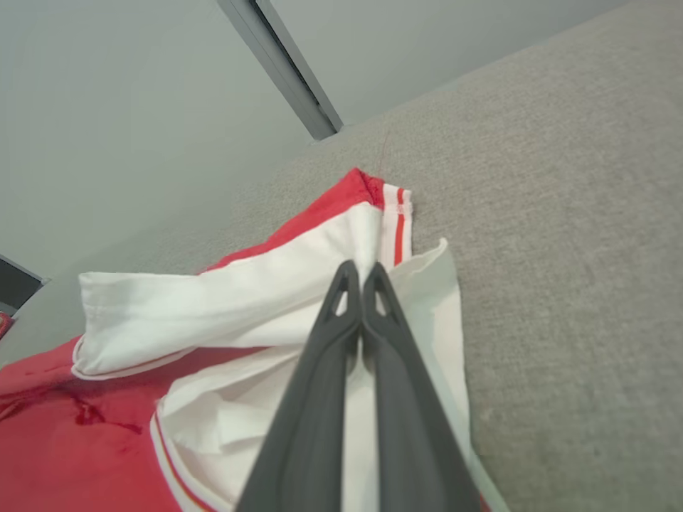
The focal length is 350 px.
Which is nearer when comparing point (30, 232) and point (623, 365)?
point (623, 365)

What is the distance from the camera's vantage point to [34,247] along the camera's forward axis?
95.6 cm

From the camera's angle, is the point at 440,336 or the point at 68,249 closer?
the point at 440,336

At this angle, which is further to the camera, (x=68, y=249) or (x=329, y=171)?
(x=68, y=249)

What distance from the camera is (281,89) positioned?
0.580m

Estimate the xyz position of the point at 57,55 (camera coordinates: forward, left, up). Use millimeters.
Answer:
(569, 461, 327)

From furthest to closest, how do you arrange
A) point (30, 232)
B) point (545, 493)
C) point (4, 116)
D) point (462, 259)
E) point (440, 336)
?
point (30, 232)
point (4, 116)
point (462, 259)
point (440, 336)
point (545, 493)

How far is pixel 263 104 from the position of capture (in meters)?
0.601

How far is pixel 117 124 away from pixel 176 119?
11.8 cm

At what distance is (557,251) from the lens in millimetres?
127

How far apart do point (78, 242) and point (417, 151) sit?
39.87 inches

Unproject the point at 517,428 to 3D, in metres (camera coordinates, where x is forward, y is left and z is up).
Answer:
(0.101, -0.053, -0.052)

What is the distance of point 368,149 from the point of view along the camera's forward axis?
26.0 cm

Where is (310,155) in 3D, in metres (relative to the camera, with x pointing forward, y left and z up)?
(0.313, 0.027, 0.091)

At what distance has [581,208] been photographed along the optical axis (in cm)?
13.3

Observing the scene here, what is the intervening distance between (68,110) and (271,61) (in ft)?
1.305

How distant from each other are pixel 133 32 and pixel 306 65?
0.872ft

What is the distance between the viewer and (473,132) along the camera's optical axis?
0.204 meters

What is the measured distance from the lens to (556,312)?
11.4 centimetres

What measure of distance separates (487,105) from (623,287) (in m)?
0.157

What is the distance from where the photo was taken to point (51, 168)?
747mm

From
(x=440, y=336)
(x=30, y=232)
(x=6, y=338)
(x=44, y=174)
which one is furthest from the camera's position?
(x=30, y=232)

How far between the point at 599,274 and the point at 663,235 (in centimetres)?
2.6
